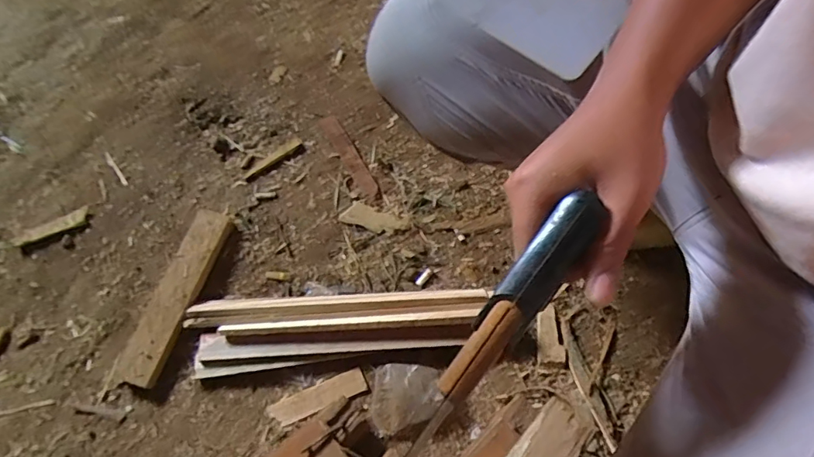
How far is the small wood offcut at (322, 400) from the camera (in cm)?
64.9
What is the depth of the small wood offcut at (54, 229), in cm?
76.5
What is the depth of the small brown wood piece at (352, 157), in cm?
81.2
